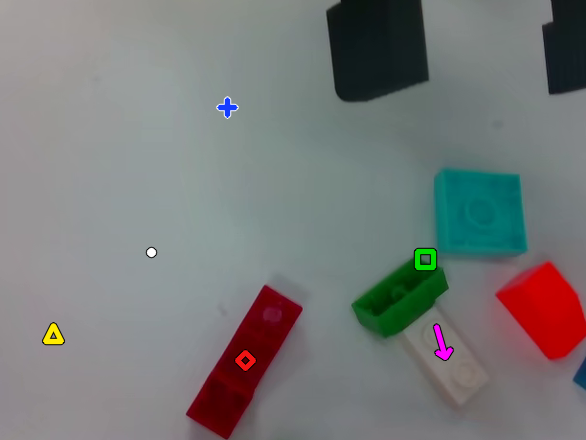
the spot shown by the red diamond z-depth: 19.2 cm.
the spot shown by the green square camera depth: 22.3 cm.
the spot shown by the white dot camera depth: 20.6 cm.
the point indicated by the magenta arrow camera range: 20.3 cm.
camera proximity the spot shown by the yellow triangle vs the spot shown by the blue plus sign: The spot shown by the yellow triangle.
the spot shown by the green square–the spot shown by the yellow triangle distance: 13.5 cm.
